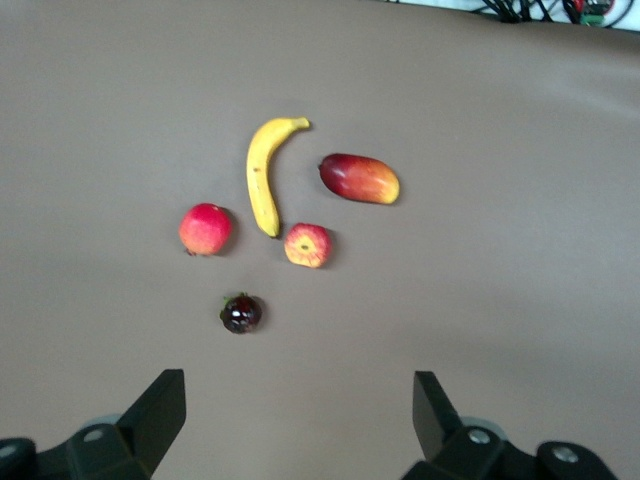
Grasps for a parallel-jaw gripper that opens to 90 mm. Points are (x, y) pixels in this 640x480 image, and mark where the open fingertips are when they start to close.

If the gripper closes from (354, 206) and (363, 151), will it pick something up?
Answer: Yes

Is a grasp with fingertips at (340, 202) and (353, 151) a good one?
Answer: Yes

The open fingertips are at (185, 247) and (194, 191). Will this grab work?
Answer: No

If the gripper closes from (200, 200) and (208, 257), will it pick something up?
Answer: Yes

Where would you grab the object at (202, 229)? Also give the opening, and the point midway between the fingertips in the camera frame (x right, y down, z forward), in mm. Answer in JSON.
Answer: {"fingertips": [[208, 200], [208, 257]], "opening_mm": 90, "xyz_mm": [-179, -24, 605]}

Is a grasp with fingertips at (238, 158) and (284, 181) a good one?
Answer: Yes

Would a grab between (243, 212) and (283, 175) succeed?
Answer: Yes

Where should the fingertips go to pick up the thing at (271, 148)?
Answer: [[245, 165], [278, 174]]

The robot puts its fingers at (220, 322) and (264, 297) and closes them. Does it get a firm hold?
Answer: Yes

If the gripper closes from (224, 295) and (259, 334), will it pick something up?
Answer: Yes

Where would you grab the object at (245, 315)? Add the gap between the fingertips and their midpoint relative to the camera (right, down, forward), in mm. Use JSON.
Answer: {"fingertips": [[230, 292], [257, 333]], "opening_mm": 78, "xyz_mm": [-127, 110, 623]}

